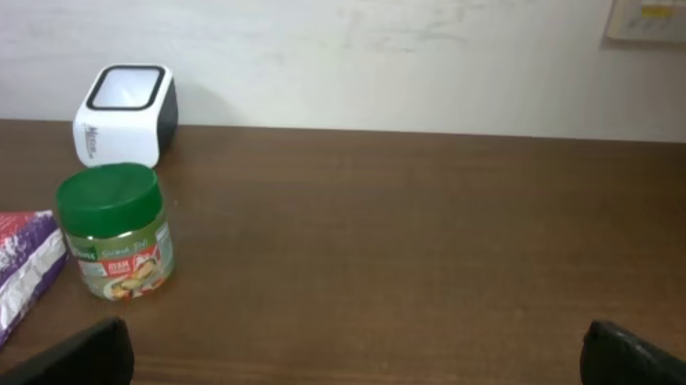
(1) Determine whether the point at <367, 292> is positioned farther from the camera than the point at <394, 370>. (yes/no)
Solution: yes
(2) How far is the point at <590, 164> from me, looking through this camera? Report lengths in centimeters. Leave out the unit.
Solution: 56.5
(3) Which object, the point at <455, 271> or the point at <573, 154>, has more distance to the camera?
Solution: point at <573, 154>
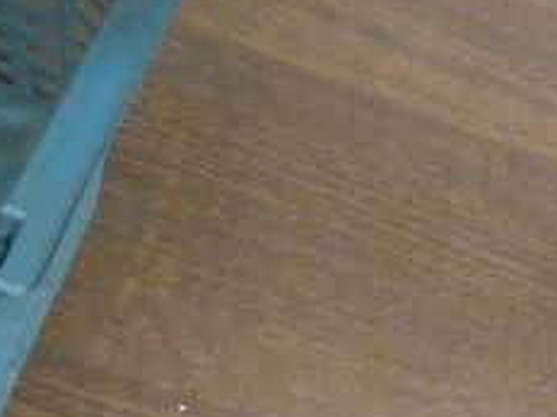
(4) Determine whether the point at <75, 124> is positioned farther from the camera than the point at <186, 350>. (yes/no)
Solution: no
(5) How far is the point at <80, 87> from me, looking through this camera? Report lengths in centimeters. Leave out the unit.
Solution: 21.8
